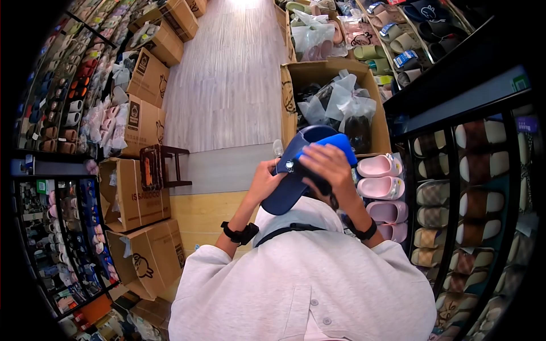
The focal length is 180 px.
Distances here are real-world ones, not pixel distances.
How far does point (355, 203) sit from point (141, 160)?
1.53 meters

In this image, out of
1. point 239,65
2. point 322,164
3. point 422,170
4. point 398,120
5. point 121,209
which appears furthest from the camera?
point 239,65

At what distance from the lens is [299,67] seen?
79.2 cm

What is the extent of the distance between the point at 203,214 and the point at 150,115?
45.80 inches

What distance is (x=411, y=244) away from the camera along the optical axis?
58.7 centimetres

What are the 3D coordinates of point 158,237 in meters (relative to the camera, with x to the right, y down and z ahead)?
(-1.093, 0.603, 1.237)

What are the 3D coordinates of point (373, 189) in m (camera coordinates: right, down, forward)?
(0.419, 0.080, 0.690)

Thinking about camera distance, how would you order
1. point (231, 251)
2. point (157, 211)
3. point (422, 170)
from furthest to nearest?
point (157, 211)
point (422, 170)
point (231, 251)

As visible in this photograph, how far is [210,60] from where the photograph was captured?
1660mm

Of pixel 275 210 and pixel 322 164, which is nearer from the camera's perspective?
pixel 322 164

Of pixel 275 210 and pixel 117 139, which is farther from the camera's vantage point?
pixel 117 139

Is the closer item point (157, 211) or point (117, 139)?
point (117, 139)

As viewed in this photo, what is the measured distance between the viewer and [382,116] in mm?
706

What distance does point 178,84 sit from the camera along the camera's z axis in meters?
1.65

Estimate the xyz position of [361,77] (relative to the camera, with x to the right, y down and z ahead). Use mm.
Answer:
(483, -553, 826)

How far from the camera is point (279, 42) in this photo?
164.4 centimetres

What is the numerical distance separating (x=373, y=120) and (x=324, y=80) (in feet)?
1.22

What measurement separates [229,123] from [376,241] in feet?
5.04

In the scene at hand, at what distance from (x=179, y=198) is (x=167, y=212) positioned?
7.89 inches

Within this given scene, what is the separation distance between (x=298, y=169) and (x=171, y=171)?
1.69 m

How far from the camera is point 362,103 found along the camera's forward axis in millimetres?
803

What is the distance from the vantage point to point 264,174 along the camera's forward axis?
0.44 metres

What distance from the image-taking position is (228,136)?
5.228ft
